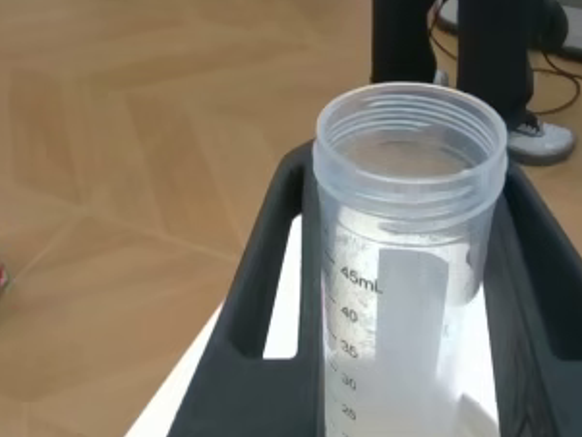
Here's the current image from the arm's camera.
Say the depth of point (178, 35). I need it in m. The distance from the camera to point (178, 35) is 1.86 meters.
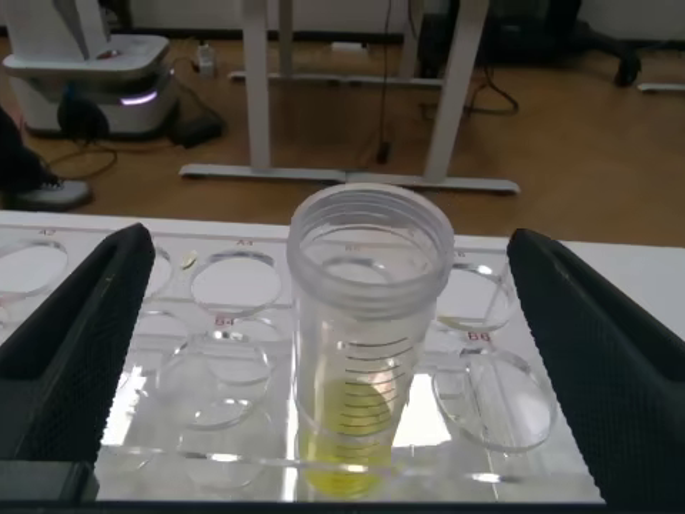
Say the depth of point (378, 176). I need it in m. The distance from the camera to point (378, 176) is 1.66 meters.
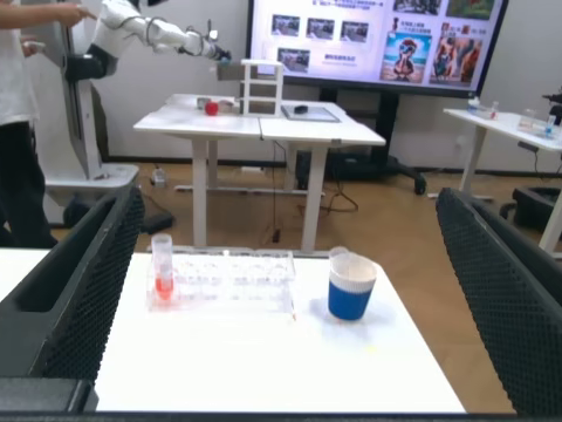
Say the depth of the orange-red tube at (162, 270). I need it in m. The distance from the camera to the orange-red tube at (162, 270) is 0.58 meters.
